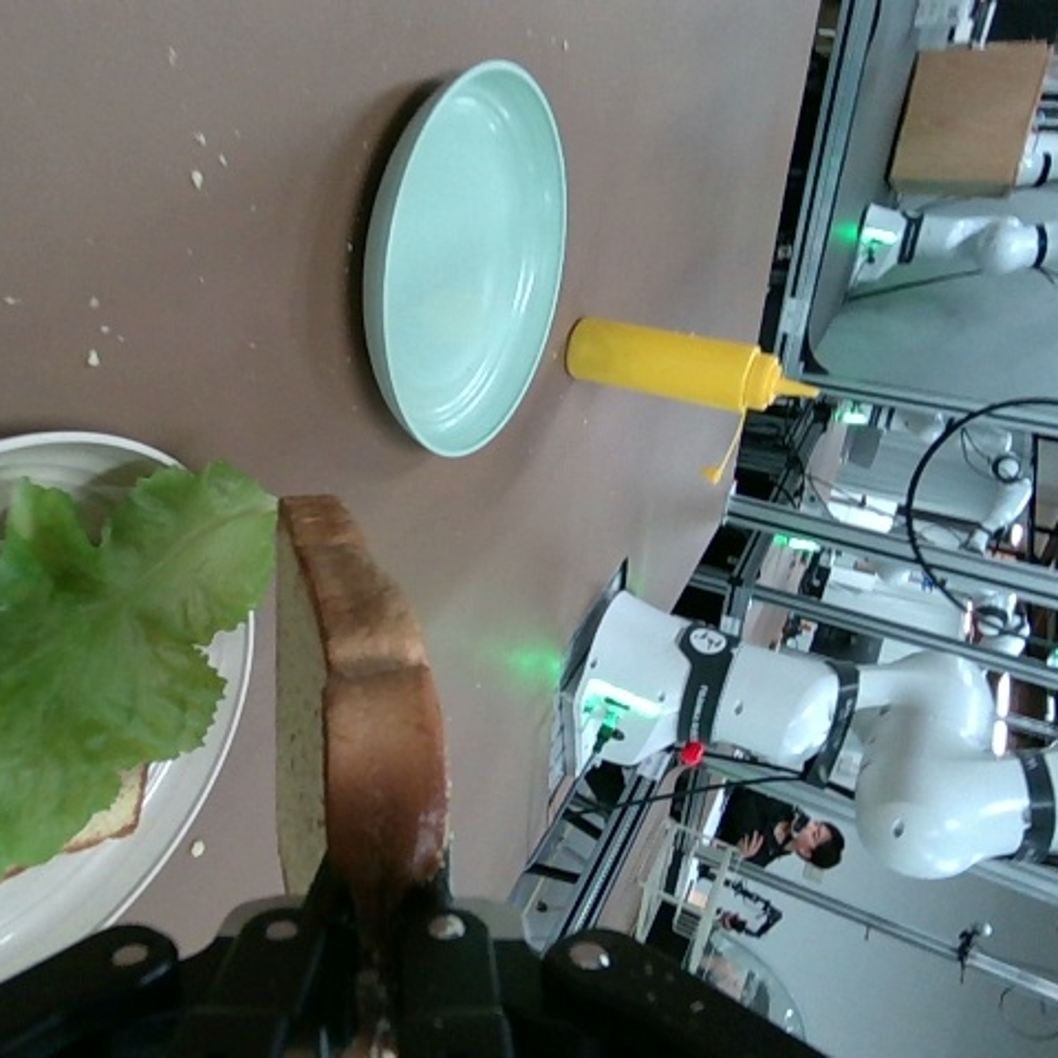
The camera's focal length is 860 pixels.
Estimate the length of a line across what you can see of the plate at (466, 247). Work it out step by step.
True span ≈ 19.6 cm
Edges: (436, 452), (492, 63)
Span in pixels = sqrt((492 - 436)^2 + (452 - 63)^2) = 393 px
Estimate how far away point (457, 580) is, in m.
0.610
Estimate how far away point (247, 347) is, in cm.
36.0
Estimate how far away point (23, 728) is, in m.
0.251
